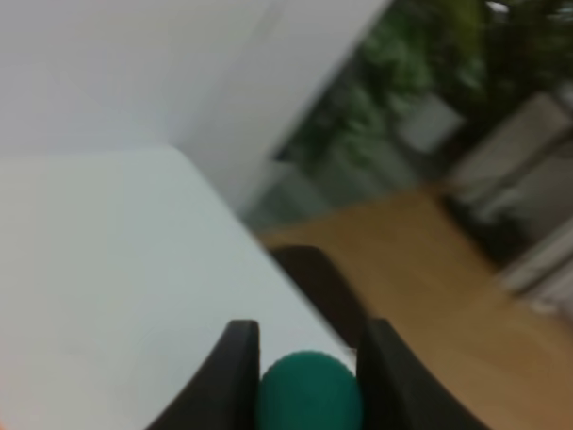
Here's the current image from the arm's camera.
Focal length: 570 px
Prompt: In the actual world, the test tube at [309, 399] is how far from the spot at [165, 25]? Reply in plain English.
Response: That's roughly 0.55 m.

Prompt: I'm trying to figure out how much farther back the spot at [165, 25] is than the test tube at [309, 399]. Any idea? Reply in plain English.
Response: 0.49 m.

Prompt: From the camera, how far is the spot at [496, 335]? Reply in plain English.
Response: It's roughly 2.85 m from the lens.

